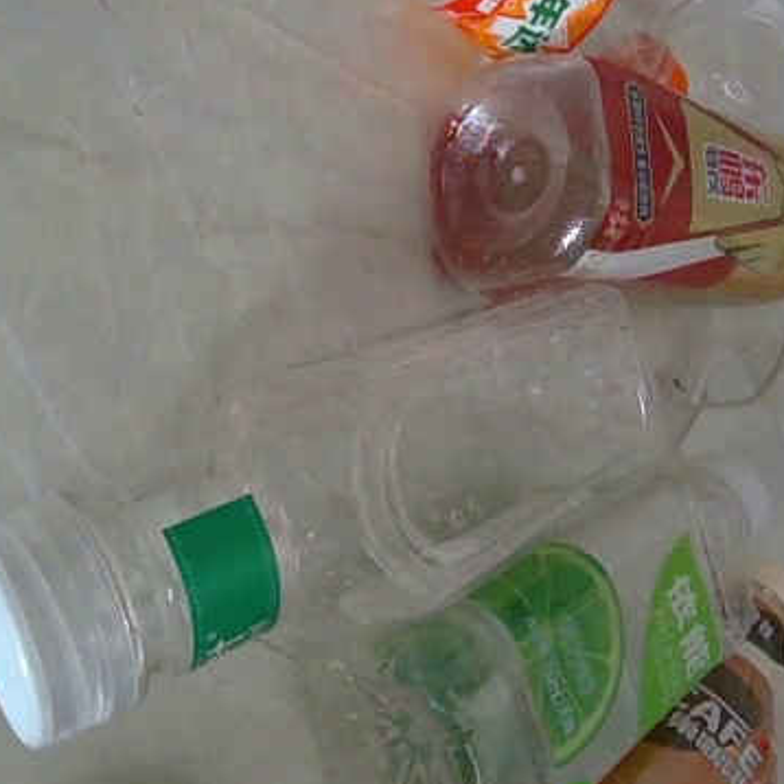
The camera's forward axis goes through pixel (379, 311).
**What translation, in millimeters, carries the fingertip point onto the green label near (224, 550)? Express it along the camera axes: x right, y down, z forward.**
(-29, 8, 62)

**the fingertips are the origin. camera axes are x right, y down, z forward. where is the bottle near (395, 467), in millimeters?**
(2, -4, 79)

